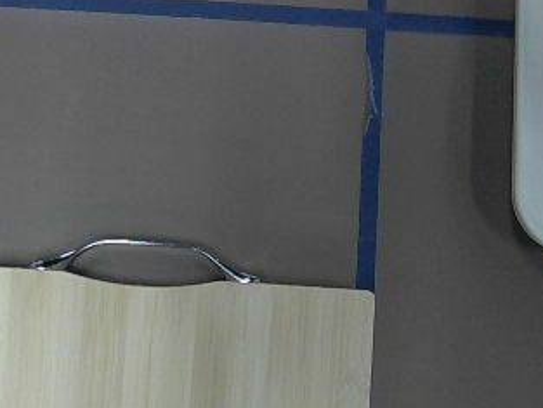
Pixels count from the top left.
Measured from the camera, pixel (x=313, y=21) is 44.8 cm away.
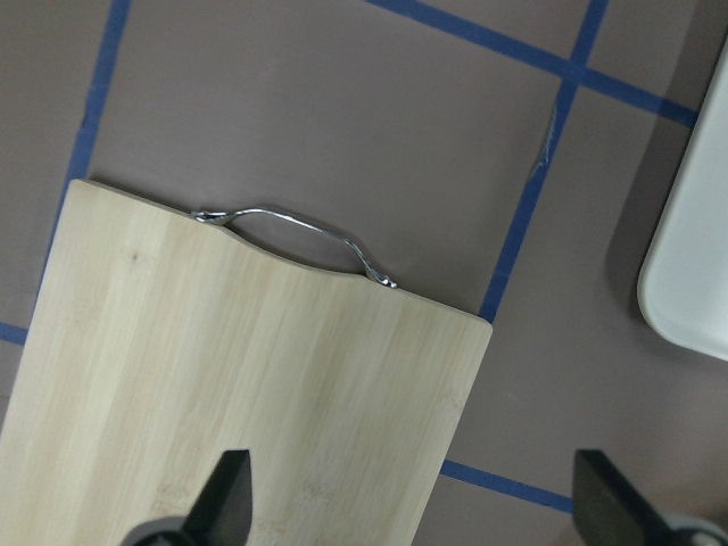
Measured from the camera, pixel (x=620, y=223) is 32.3 cm away.
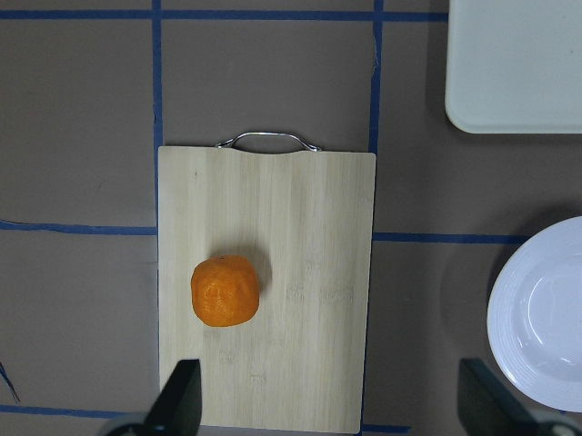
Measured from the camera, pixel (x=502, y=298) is 45.5 cm away.
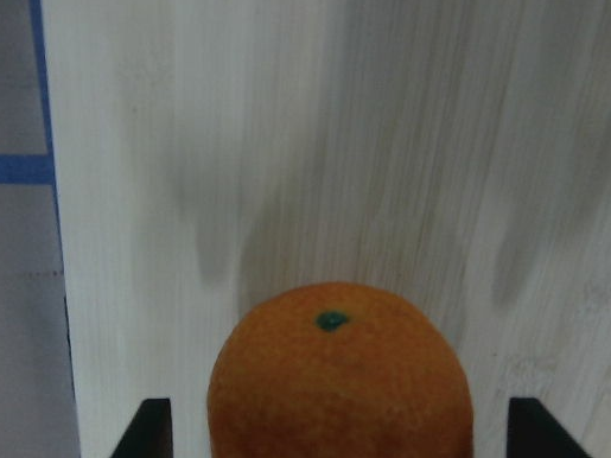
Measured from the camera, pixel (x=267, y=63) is 15.0 cm away.
